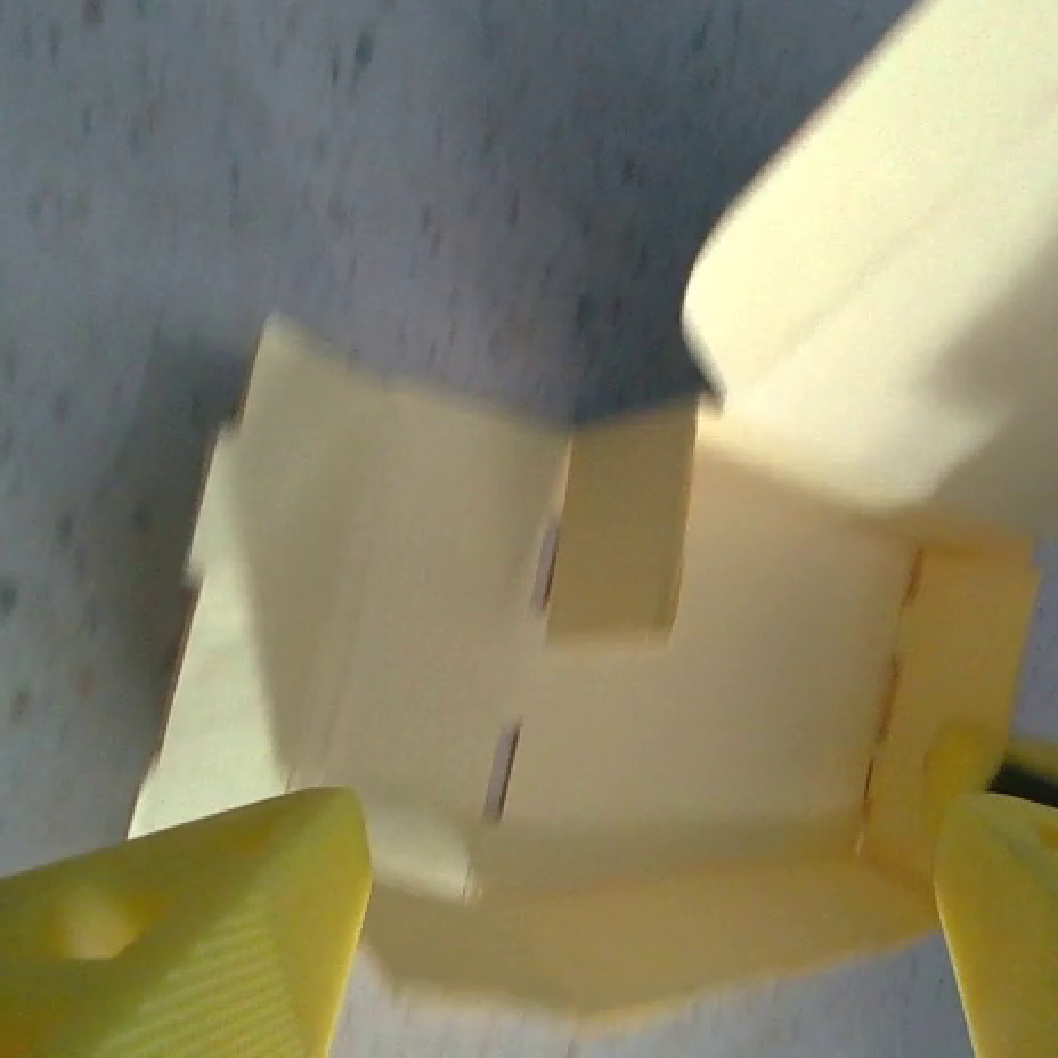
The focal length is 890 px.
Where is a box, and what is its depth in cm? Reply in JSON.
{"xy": [630, 687], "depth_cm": 21.0}
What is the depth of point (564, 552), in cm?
18.7
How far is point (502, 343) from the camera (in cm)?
17.8
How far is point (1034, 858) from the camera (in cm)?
7.3
